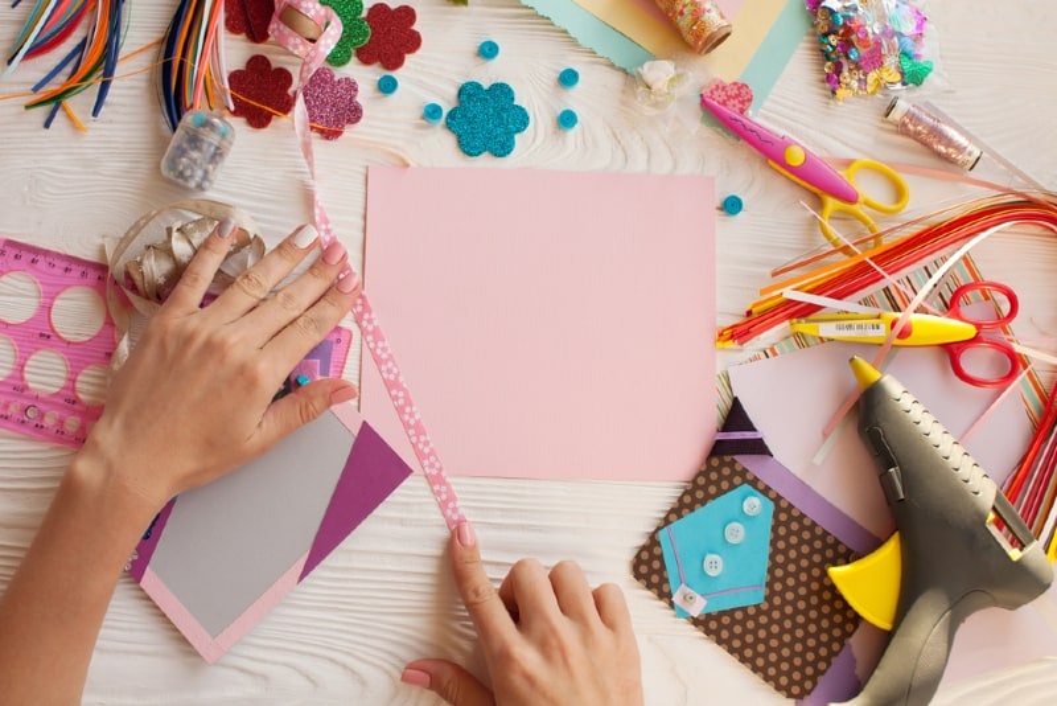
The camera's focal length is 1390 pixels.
Camera-to-point 497,279 range?
[A] 32.6cm [B] 51.8cm [C] 82.2cm
Answer: [C] 82.2cm
From this vantage point, how far off is the glitter tube near 933,134?
[A] 388.4cm [B] 178.6cm [C] 37.8cm [D] 82.2cm
Answer: [D] 82.2cm
How far off is the blue felt shape near 719,544 from whoever took this picture?
[A] 171.7cm [B] 80.7cm [C] 55.4cm [D] 117.7cm
Answer: [B] 80.7cm
